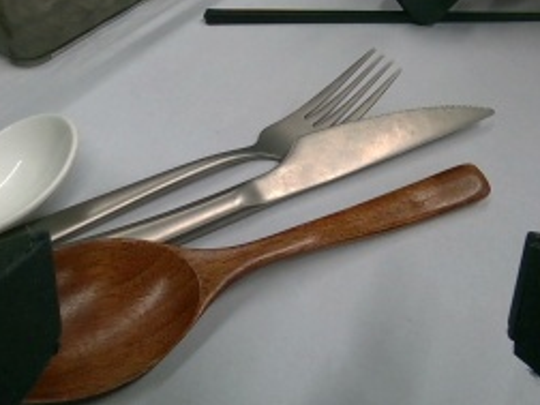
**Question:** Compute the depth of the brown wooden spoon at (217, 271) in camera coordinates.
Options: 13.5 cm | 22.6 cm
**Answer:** 13.5 cm

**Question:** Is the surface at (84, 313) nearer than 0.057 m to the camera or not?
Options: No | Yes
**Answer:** No

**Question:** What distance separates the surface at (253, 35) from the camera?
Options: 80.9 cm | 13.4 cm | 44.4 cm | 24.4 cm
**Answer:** 24.4 cm

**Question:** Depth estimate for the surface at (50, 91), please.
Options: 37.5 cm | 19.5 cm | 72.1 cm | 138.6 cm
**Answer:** 19.5 cm

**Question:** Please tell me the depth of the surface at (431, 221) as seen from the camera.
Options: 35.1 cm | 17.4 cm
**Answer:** 17.4 cm

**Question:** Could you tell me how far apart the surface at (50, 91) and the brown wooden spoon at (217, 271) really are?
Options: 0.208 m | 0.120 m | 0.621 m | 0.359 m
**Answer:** 0.120 m

